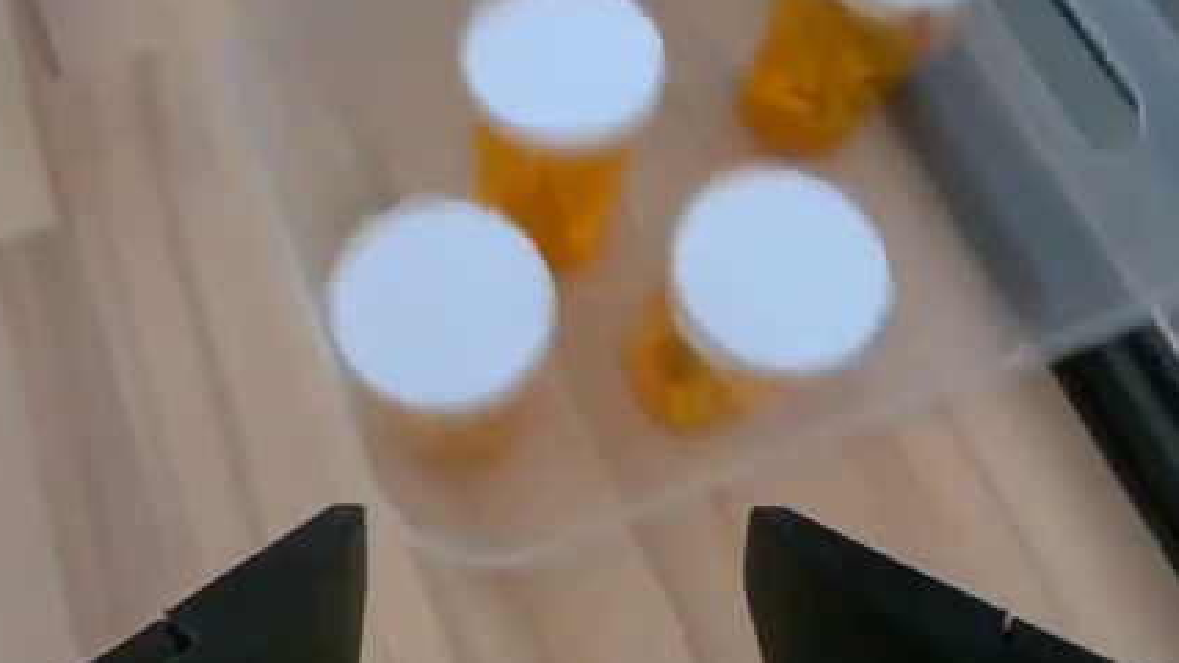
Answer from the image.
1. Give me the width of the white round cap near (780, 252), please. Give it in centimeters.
4.5 centimeters
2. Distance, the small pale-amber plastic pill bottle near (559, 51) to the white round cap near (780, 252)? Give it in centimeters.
6.6 centimeters
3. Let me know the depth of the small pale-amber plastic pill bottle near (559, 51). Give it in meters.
0.197 meters
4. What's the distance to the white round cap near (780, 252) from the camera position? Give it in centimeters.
18.3 centimeters
